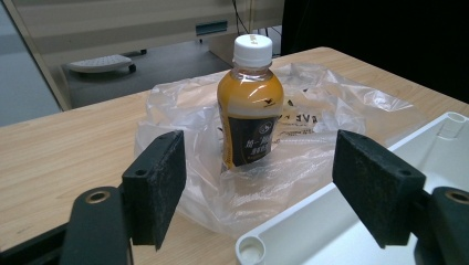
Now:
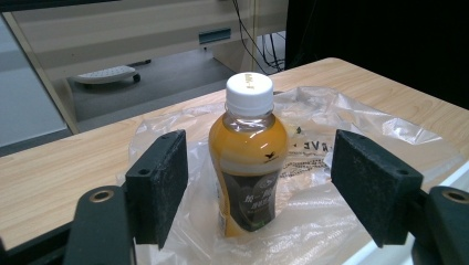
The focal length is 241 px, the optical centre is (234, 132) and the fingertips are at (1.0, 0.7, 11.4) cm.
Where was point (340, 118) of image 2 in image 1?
[328, 93]
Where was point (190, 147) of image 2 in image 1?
[196, 110]
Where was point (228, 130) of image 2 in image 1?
[234, 80]
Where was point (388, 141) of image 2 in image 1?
[369, 110]
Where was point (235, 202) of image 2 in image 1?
[237, 147]
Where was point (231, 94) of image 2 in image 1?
[238, 48]
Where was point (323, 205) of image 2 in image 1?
[312, 143]
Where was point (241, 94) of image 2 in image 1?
[247, 47]
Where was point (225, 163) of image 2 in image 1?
[231, 109]
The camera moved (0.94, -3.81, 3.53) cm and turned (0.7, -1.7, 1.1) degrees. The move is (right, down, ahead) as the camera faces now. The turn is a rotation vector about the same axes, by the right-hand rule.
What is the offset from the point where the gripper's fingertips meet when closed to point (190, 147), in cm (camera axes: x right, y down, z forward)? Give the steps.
Same point in image 1: (196, 110)
Lens distortion: small
Without the rotation = (196, 110) rotated by (-0.7, 1.7, -1.1) degrees = (203, 114)
Parallax in y = 114 - 147 = -33 px
Pixels from centre = 114 - 132 = -18 px
Depth = (focal length × move down - pixels from centre × move ahead) / parallax = (241 × (-3.81) - (-18) × 3.53) / (-33) = (-918.21 - (-63.54)) / (-33) = -854.67 / (-33) = 25.9 cm
Right of the camera = (x - centre x) × depth / focal length = (190 - 234) × 25.9 / 241 = -4.7 cm
Down from the camera = (y - centre y) × depth / focal length = (147 - 132) × 25.9 / 241 = 1.6 cm
From the fingertips = (right, down, depth) - fingertips = (-4.7, 1.6, 25.9) - (1.0, 0.7, 11.4) = (-5.7, 0.9, 14.5) cm
Would the fingertips close on that exact spot? no
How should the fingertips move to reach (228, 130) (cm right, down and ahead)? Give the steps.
Same point in image 1: (234, 80)
Lens distortion: small
Without the rotation = (234, 80) rotated by (-0.7, 1.7, -1.1) degrees = (240, 83)
Parallax in y = 83 - 130 = -47 px
Pixels from centre = 83 - 132 = -49 px
Depth = (focal length × move down - pixels from centre × move ahead) / parallax = (241 × (-3.81) - (-49) × 3.53) / (-47) = (-918.21 - (-172.97)) / (-47) = -745.24 / (-47) = 15.9 cm
Right of the camera = (x - centre x) × depth / focal length = (228 - 234) × 15.9 / 241 = -0.4 cm
Down from the camera = (y - centre y) × depth / focal length = (130 - 132) × 15.9 / 241 = -0.1 cm
From the fingertips = (right, down, depth) - fingertips = (-0.4, -0.1, 15.9) - (1.0, 0.7, 11.4) = (-1.4, -0.8, 4.5) cm
Would the fingertips close on that exact spot? no
